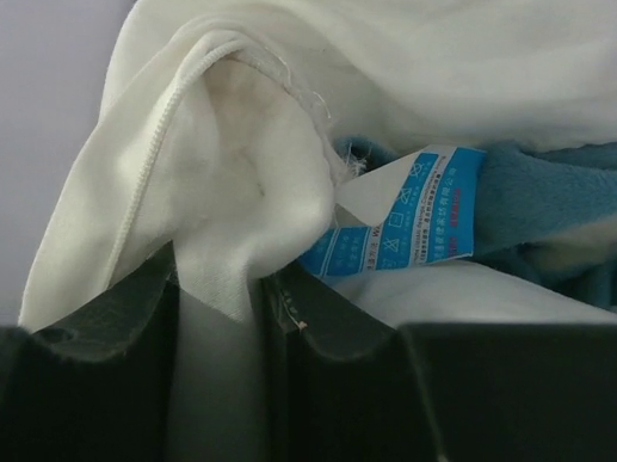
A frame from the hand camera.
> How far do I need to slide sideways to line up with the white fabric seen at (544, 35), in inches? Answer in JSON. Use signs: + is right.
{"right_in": 3.6}
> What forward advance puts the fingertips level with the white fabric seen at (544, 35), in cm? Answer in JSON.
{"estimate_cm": 4.0}
